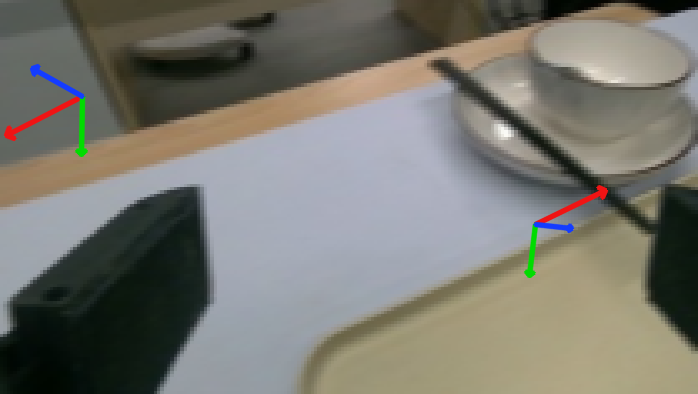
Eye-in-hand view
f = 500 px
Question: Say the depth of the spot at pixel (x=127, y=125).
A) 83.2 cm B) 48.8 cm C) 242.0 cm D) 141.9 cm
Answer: D

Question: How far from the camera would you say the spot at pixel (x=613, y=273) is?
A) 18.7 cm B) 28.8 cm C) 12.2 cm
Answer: B

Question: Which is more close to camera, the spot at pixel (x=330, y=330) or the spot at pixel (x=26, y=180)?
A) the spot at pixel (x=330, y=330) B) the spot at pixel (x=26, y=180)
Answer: A

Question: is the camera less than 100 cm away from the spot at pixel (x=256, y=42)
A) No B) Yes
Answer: A

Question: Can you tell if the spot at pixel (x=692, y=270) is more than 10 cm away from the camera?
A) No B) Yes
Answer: A

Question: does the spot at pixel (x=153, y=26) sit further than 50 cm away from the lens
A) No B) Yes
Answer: B

